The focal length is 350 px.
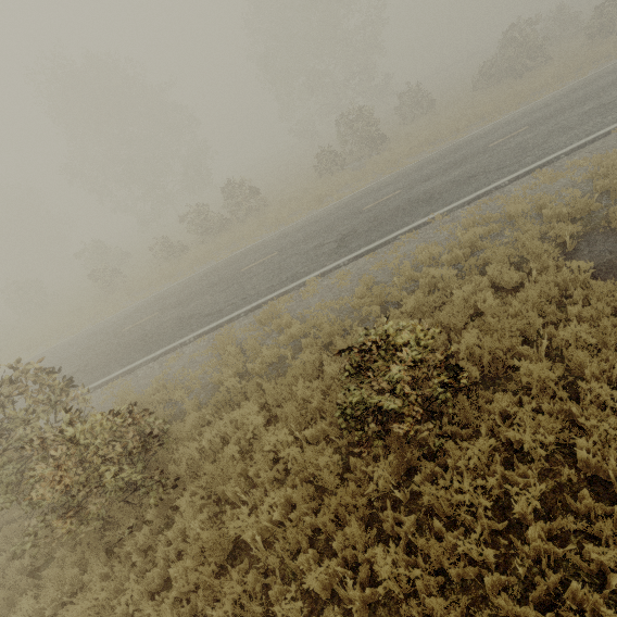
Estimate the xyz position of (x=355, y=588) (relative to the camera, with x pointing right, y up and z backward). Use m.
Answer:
(0.58, -3.46, -4.39)

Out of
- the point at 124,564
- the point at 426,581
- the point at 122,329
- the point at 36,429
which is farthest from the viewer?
the point at 122,329

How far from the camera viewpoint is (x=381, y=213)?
13492mm

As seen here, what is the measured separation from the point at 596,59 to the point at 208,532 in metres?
28.9

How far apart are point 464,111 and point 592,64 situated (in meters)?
6.52

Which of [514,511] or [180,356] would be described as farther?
[180,356]

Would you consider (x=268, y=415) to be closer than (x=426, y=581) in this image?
No

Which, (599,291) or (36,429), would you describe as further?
(36,429)

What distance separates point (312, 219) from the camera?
668 inches

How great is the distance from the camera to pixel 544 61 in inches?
945

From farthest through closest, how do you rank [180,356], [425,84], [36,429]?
1. [425,84]
2. [180,356]
3. [36,429]

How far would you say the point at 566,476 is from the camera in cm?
441

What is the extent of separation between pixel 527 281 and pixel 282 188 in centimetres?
2289

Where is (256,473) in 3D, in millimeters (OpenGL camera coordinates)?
(-940, -2967, -6316)

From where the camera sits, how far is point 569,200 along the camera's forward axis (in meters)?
9.19

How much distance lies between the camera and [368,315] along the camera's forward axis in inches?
346

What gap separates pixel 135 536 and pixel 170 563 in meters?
1.32

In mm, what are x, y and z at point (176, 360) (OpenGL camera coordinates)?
(-4281, -1661, -11181)

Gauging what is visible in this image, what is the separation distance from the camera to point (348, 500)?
471cm

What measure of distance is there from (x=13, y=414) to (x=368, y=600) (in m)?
7.06
